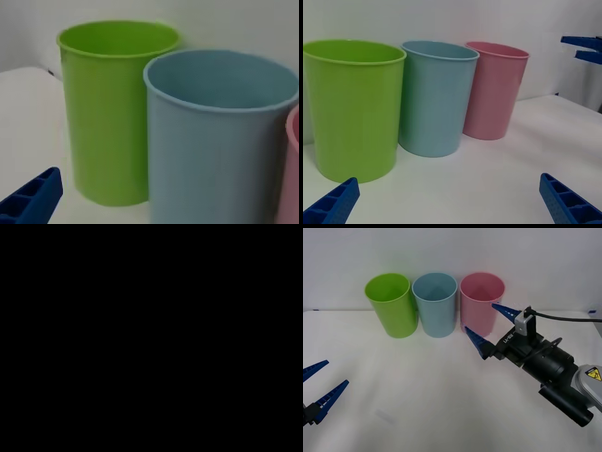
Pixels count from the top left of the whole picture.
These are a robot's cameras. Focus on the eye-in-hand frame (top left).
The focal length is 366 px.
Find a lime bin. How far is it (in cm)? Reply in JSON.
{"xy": [116, 105], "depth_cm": 43.4}
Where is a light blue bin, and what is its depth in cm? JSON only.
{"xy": [220, 161], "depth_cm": 32.4}
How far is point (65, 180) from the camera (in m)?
0.540
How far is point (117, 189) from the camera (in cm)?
48.4
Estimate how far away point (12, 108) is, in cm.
73.2
